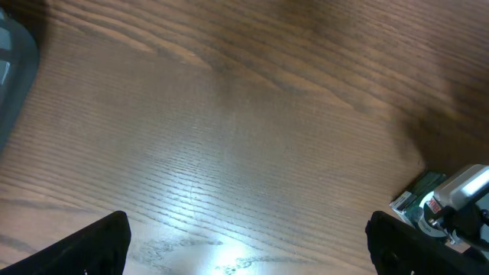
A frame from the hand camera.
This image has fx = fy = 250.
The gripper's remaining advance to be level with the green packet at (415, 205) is 13.2 cm.
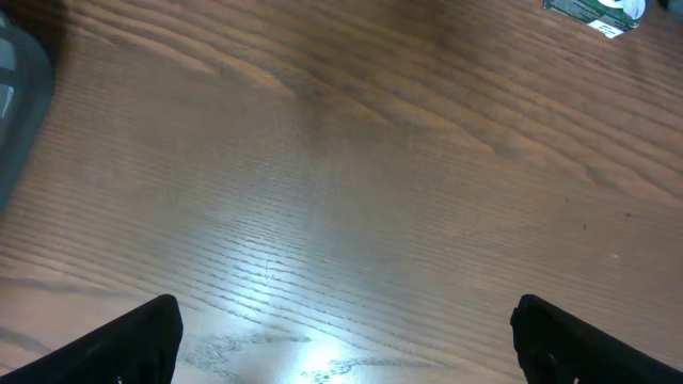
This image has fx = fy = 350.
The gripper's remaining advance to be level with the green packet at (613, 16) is 20.8 cm.
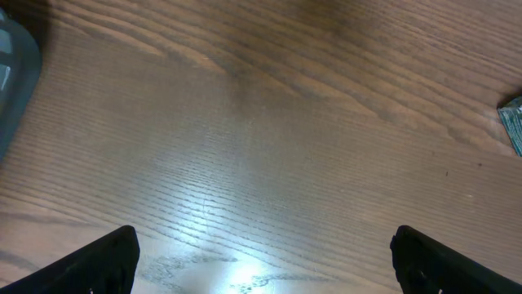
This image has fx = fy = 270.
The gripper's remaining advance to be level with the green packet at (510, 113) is 19.7 cm.
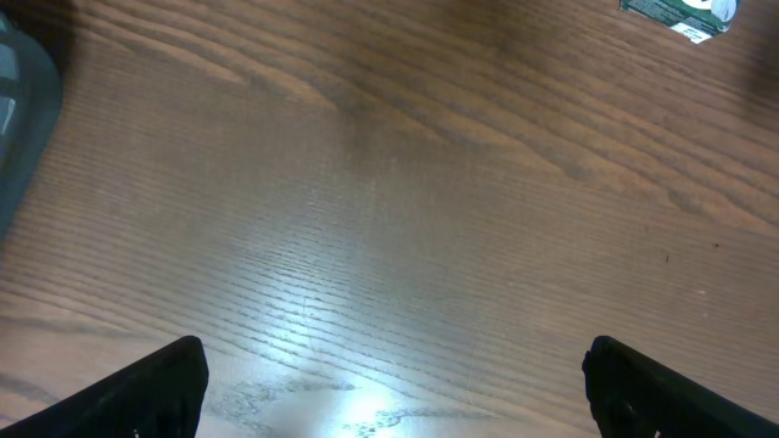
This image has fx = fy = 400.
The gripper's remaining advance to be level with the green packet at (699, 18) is 20.9 cm.
